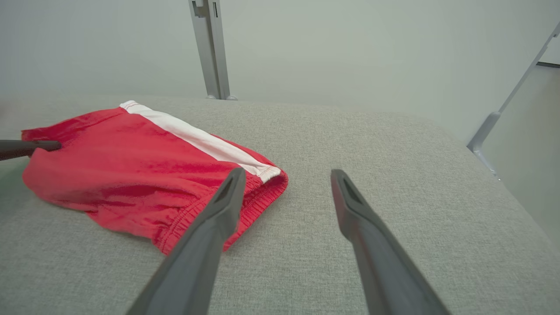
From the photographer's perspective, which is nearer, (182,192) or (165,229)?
(165,229)

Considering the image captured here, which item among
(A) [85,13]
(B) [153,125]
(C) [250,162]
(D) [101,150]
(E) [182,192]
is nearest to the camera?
(E) [182,192]

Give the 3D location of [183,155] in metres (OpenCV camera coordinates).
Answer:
(-0.113, -0.001, 0.252)

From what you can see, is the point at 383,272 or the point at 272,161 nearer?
the point at 383,272

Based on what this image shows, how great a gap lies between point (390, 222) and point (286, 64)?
1.841 ft

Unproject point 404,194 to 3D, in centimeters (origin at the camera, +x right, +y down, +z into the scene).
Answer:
(14.8, 4.5, 25.6)

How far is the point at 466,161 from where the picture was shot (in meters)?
0.32

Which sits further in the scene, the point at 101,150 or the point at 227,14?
the point at 227,14

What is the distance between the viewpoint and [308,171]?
0.27 meters

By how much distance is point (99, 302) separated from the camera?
0.16 metres

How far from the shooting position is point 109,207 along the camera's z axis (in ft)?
0.70

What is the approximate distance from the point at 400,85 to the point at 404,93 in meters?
0.04

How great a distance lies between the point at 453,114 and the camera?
0.74 metres

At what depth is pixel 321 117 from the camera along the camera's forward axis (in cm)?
38.7

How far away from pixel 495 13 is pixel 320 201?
2.478ft

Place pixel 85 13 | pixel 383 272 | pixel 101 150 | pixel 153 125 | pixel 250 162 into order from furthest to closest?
pixel 85 13 → pixel 153 125 → pixel 101 150 → pixel 250 162 → pixel 383 272

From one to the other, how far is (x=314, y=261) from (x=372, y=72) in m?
0.64

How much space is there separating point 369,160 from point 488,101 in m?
0.74

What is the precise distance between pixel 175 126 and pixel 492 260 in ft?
1.27

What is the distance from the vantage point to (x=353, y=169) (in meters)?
0.28

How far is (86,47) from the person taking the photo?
62.9cm

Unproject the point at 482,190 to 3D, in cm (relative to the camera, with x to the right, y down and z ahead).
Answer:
(26.3, 4.3, 27.3)

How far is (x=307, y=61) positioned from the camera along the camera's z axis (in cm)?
64.6
